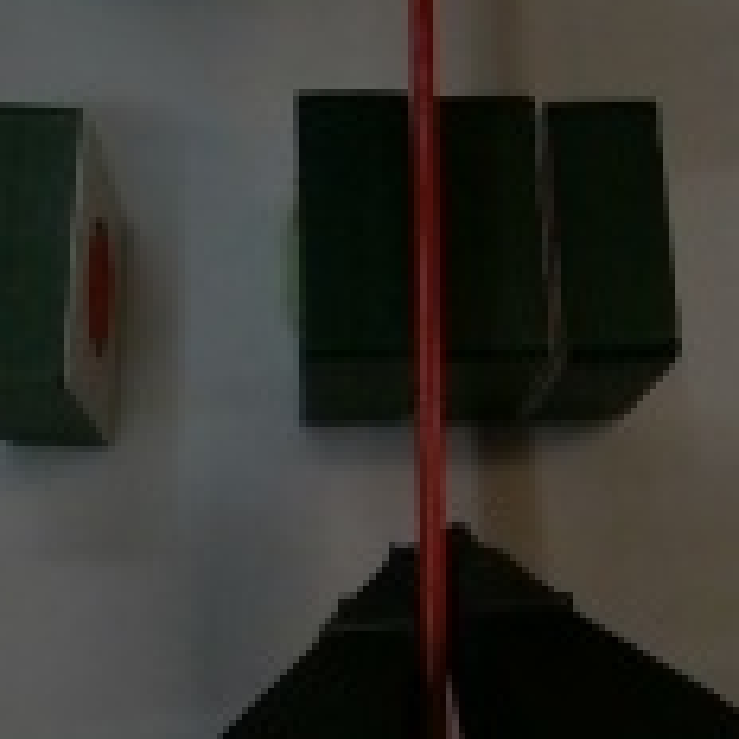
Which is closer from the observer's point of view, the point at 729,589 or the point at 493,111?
the point at 493,111

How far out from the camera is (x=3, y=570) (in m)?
0.177

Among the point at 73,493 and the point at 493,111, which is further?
the point at 73,493

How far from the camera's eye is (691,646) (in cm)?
17.8

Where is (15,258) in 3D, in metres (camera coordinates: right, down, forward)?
(-0.054, -0.013, 0.153)

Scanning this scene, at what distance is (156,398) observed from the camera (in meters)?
0.184

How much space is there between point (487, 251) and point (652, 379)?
0.113ft

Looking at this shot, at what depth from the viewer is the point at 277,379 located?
18.5 cm

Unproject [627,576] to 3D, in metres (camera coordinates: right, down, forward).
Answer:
(0.048, 0.029, 0.180)

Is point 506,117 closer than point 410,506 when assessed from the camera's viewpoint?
Yes

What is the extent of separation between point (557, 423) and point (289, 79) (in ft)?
0.238

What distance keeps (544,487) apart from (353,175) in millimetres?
60

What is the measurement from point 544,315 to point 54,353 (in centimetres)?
7.5

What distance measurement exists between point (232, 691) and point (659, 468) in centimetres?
8.5

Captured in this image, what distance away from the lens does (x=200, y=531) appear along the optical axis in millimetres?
179

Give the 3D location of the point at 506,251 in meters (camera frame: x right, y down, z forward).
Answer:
(0.021, -0.014, 0.153)

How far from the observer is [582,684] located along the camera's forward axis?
95mm

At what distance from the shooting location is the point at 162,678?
0.174 metres

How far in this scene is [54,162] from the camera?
0.511 feet

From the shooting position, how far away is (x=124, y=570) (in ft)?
0.583

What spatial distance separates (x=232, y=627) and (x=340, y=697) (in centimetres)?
8.3
